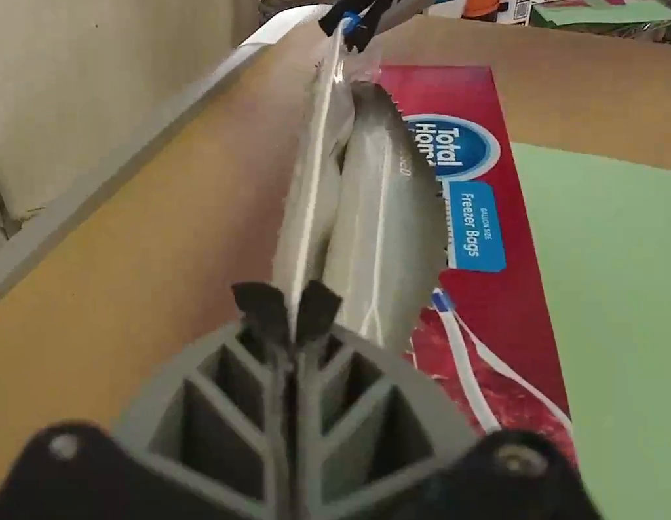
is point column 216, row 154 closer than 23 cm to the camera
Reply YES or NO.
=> NO.
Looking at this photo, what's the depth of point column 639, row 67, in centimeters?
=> 47.8 cm.
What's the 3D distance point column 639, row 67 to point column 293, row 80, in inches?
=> 10.6 in.
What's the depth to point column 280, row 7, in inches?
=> 44.9 in.
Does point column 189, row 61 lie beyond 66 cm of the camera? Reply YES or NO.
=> YES.
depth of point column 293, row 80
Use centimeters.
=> 45.9 cm.
